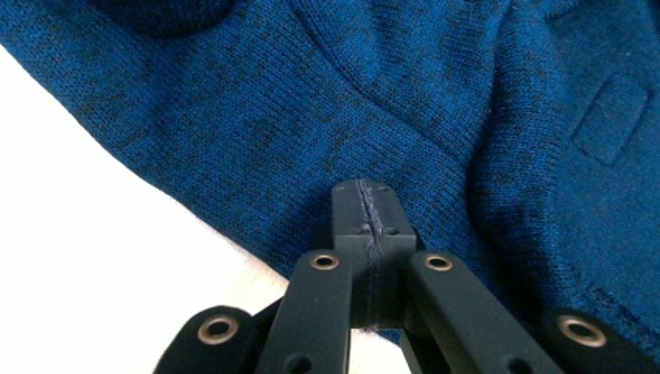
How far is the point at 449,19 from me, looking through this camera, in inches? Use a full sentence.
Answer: Relative to the camera, the point at 449,19 sits at a depth of 5.5 inches.
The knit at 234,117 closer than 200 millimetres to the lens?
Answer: yes
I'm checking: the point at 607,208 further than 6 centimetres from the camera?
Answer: yes
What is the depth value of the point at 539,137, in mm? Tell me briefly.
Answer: The point at 539,137 sits 130 millimetres from the camera.
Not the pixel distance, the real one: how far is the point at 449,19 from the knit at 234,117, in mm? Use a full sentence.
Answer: In the real scene, the point at 449,19 and the knit at 234,117 are separated by 97 millimetres, point to point.
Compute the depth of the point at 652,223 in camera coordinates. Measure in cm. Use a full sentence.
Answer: The point at 652,223 appears at a camera distance of 13.8 centimetres.
